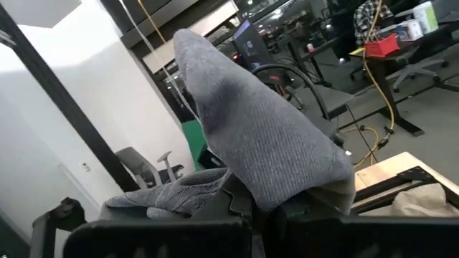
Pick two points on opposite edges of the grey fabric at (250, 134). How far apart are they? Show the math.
Actual span ≈ 3.2 cm
Endpoints: (225, 163), (283, 99)
Span in the image = √((283 − 225)² + (163 − 99)²) = 86 px
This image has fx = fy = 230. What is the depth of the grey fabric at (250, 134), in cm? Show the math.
Distance = focal length × actual span ÷ span in the image = 230 × 3.2 ÷ 86 = 8.6 cm
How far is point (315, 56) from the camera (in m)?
3.95
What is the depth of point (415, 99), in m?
2.65
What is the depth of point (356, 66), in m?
4.29
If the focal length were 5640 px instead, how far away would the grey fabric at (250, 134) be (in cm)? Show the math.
Distance = focal length × actual span ÷ span in the image = 5640 × 3.2 ÷ 86 = 209.9 cm
